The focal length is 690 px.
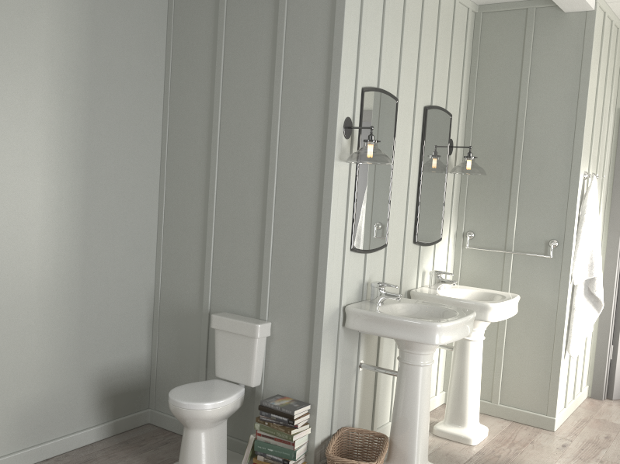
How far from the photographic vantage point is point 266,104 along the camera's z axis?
3.59 m

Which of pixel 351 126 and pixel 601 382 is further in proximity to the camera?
pixel 601 382

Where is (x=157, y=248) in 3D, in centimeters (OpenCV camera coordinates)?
(-91, 10, 403)

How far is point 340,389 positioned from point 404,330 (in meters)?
0.55

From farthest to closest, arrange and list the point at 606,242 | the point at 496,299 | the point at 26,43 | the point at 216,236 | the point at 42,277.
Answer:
the point at 606,242, the point at 496,299, the point at 216,236, the point at 42,277, the point at 26,43

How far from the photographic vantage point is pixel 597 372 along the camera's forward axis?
5.41m

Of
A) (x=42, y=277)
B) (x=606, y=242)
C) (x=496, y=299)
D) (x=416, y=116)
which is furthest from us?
(x=606, y=242)

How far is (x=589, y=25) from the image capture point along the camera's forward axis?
174 inches

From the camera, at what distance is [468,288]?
457 cm

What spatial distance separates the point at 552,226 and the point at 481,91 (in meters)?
1.03

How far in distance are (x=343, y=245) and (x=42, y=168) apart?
5.12 ft

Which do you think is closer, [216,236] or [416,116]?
[216,236]

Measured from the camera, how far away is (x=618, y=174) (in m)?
5.29

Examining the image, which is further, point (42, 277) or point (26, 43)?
point (42, 277)

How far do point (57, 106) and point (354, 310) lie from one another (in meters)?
1.81

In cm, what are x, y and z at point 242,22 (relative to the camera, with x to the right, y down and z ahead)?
(-36, -112, 365)

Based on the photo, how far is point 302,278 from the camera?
3.50 metres

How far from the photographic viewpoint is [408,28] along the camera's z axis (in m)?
3.94

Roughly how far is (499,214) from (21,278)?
309cm

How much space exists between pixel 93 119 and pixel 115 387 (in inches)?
60.0

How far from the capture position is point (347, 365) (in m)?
3.71

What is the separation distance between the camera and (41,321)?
3.39m

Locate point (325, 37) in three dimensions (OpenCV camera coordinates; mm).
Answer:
(77, -954, 3385)
